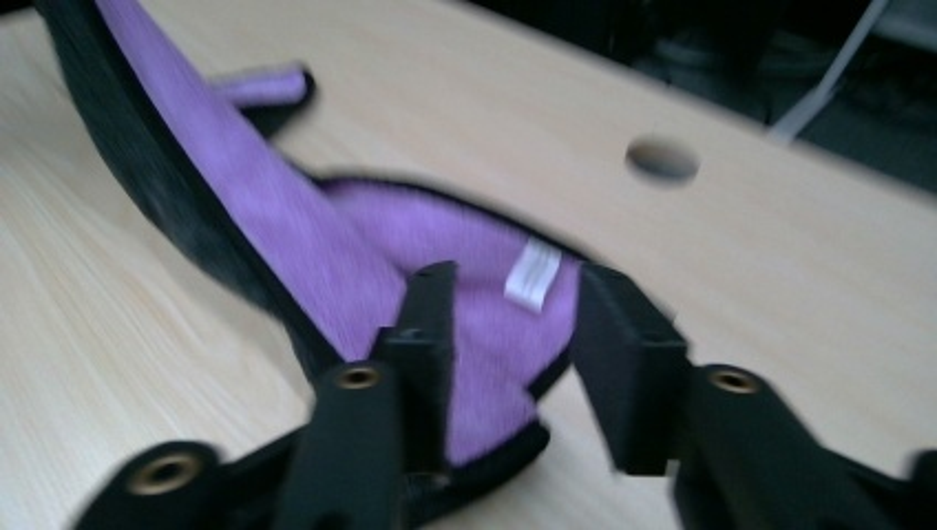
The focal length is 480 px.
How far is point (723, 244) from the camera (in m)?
0.27
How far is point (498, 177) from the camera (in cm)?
30.1
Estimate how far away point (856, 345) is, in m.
0.23
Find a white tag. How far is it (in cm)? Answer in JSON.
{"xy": [531, 277], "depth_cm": 24.6}
